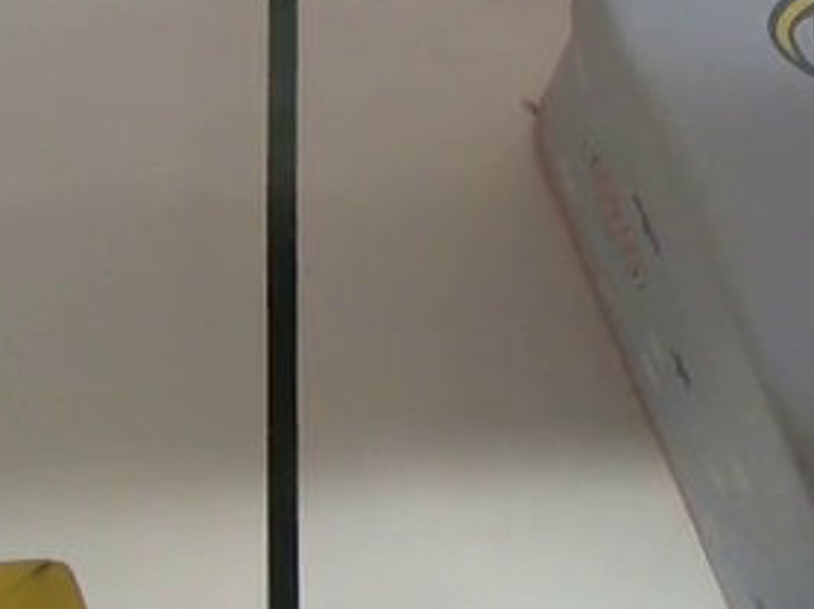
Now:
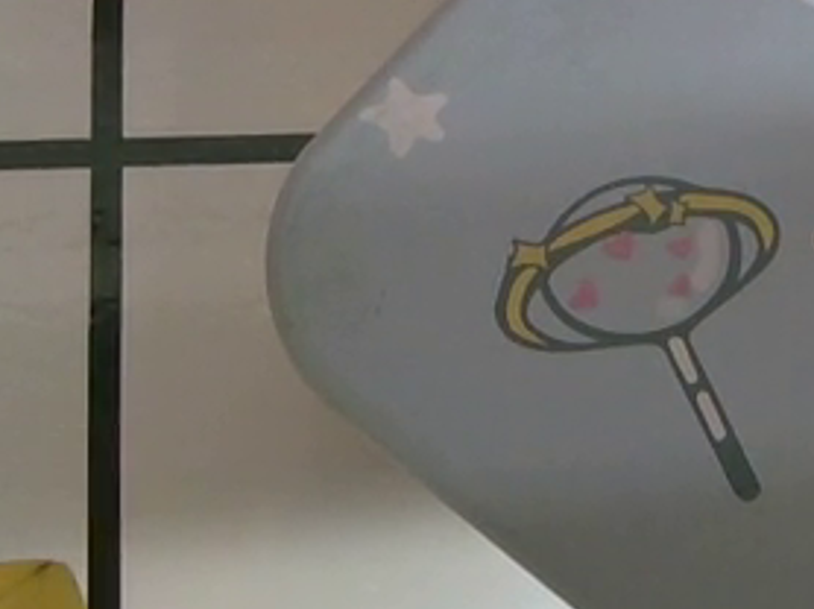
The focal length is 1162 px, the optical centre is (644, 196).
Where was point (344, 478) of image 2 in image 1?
[503, 287]
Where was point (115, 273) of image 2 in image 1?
[291, 85]
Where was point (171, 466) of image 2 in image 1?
[342, 268]
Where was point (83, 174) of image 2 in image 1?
out of view
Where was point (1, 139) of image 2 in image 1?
out of view
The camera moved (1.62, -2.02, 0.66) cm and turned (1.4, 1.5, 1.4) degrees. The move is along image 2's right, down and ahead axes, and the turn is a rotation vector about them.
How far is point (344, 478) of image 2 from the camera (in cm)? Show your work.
Match in image 1: (503, 287)
Lens distortion: small
Corrected for the turn = (503, 287) rotated by (-1.4, -1.5, -1.4) degrees = (474, 320)
Parallax in y = 320 - 478 = -158 px
Pixels from centre = 320 - 196 = 124 px
Depth = (focal length × move down - pixels from centre × move ahead) / parallax = (1162 × (-2.02) - 124 × 0.66) / (-158) = (-2347.24 - 81.84) / (-158) = -2429.08 / (-158) = 15.4 cm
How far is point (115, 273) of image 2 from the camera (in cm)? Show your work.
Match in image 1: (291, 85)
Lens distortion: small
Corrected for the turn = (291, 85) rotated by (-1.4, -1.5, -1.4) degrees = (256, 122)
Parallax in y = 122 - 273 = -151 px
Pixels from centre = 122 - 196 = -74 px
Depth = (focal length × move down - pixels from centre × move ahead) / parallax = (1162 × (-2.02) - (-74) × 0.66) / (-151) = (-2347.24 - (-48.84)) / (-151) = -2298.4 / (-151) = 15.2 cm
